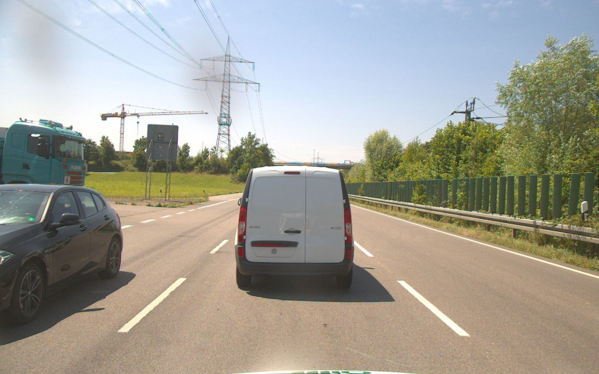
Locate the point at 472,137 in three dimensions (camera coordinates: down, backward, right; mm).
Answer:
(-2520, -28776, 9615)

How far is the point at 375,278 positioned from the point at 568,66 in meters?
14.0

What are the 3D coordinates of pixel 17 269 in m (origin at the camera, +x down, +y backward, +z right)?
(0.96, -5.88, -3.35)

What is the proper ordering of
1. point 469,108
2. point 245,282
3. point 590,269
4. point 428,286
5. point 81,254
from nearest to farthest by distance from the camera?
point 81,254 → point 245,282 → point 428,286 → point 590,269 → point 469,108

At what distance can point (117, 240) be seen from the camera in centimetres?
805

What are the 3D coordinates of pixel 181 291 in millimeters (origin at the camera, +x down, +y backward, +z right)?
(1447, -7090, -1734)

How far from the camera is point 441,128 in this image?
31.3m

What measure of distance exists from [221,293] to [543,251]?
8832 millimetres

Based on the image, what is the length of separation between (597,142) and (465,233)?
563cm

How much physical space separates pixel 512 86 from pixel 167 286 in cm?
1768

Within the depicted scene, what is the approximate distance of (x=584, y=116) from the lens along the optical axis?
732 inches

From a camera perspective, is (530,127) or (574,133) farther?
(530,127)

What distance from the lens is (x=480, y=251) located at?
40.1ft

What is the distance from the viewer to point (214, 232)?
51.3 ft

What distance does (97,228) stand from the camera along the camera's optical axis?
729 cm

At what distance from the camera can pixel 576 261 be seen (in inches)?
430

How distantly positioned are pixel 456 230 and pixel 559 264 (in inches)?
317

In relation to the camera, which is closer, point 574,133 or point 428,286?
point 428,286

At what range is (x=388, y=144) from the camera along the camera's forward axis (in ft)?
172

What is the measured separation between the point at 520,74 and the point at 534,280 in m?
13.1

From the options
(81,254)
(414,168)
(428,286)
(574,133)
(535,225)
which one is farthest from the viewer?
(414,168)

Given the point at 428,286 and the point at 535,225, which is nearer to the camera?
the point at 428,286

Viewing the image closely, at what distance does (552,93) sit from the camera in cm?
1806
